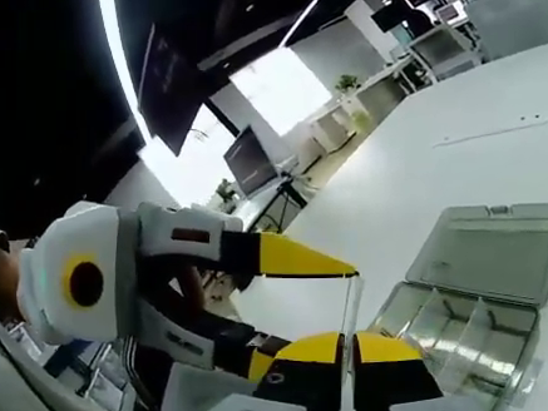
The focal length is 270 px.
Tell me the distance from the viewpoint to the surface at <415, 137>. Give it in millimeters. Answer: 655 millimeters.
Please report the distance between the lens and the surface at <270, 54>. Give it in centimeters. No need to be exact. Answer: 502 centimeters.
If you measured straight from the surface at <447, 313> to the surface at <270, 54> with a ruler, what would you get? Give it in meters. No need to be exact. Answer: 5.85 meters.
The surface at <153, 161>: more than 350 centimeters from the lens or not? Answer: Yes.
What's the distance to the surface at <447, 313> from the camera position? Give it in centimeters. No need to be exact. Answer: 21 centimeters.
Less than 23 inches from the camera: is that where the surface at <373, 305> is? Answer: Yes.
